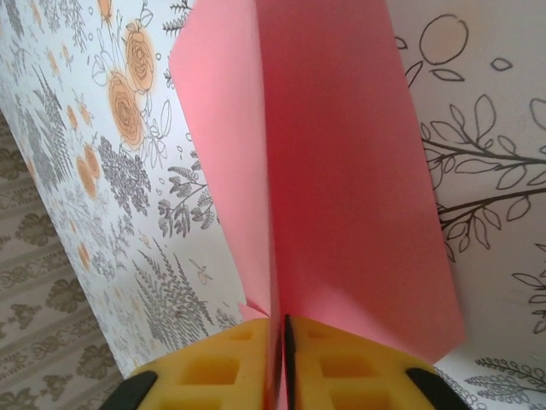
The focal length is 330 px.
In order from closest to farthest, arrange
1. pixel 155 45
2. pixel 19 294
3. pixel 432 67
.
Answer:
pixel 432 67, pixel 155 45, pixel 19 294

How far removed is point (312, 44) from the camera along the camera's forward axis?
0.081 metres

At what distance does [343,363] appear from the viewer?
7.1cm

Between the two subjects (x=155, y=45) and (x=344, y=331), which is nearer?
(x=344, y=331)

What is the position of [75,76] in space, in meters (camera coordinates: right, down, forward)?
(-0.141, -0.090, 0.232)

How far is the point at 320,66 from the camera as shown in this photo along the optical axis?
0.081 meters

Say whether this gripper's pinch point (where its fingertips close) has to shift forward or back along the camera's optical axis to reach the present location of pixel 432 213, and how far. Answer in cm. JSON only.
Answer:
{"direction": "back", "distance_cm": 1.7}

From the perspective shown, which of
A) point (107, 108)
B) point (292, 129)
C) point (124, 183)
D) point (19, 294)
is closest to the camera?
point (292, 129)

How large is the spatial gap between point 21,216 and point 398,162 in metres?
0.756

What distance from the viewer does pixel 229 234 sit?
145 mm

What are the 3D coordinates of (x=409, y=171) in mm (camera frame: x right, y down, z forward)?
(31, -8, 76)

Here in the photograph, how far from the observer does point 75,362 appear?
24.39 inches

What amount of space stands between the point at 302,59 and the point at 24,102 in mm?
455

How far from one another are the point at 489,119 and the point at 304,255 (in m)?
0.061

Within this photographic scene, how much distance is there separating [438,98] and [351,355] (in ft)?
0.186

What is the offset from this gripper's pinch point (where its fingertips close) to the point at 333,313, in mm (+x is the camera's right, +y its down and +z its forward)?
(17, -2, 9)

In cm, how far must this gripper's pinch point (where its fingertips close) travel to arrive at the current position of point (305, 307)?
1.7

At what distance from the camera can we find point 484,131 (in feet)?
0.213

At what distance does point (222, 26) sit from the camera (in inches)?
4.16

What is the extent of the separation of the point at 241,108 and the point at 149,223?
0.138 m

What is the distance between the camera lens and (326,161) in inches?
3.51

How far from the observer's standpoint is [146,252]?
0.246m

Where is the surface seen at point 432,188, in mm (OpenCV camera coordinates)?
(35, -4, 75)

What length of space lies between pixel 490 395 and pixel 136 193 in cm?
20.8

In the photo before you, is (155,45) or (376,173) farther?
(155,45)

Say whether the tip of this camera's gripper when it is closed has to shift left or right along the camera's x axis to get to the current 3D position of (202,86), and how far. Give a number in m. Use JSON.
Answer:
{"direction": "left", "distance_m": 0.028}
